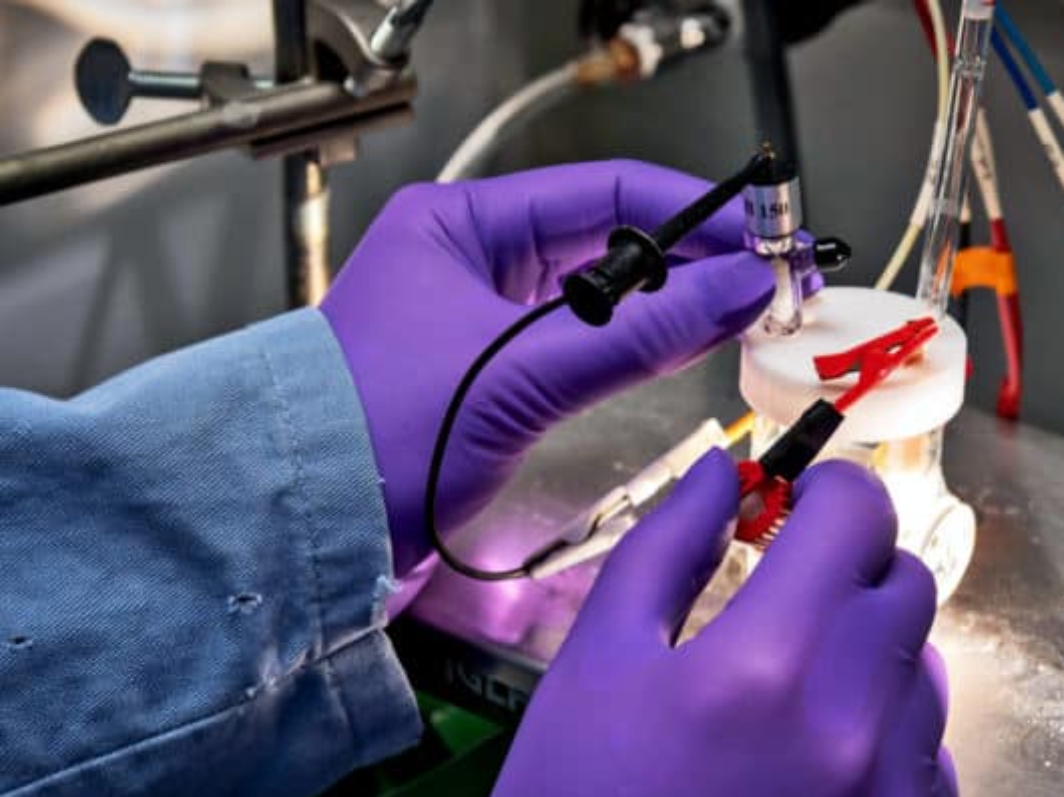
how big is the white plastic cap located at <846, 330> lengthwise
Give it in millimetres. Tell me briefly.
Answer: Estimated 60 millimeters.
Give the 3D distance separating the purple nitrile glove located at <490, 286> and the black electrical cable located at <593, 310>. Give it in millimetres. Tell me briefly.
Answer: Best guess: 96 millimeters.
